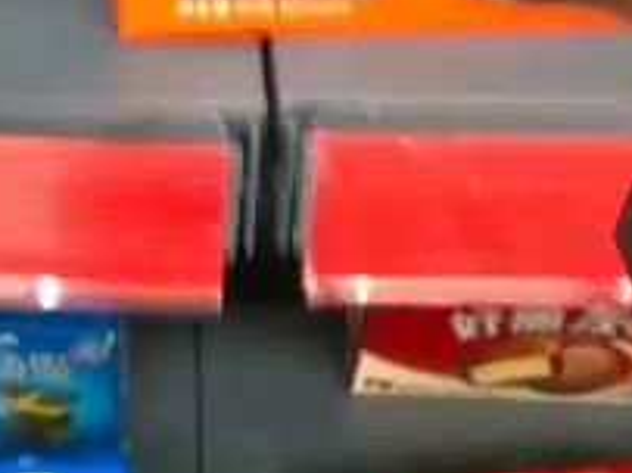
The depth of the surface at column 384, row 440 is 65.0 centimeters.
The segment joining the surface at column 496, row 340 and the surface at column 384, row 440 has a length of 9.3 centimeters.
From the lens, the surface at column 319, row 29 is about 25.9 centimeters away.
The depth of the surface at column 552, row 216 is 25.3 centimeters.
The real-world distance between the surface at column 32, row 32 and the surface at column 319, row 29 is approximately 7.3 centimeters.
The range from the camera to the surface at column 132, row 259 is 24.5 centimeters.
